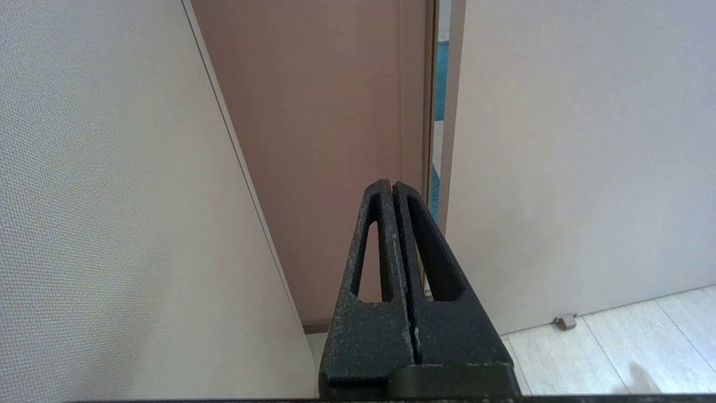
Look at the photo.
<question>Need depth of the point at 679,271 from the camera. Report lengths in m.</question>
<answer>I'd say 0.822 m.</answer>
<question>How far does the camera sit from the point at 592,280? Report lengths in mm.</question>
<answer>791 mm from the camera.</answer>
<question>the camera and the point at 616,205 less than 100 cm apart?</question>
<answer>Yes</answer>
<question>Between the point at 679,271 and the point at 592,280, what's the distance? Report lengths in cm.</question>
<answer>Somewhere around 21.6 cm.</answer>
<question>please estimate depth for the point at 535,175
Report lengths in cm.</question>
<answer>Roughly 56.4 cm.</answer>
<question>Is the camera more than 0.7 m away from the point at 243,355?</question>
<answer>No</answer>
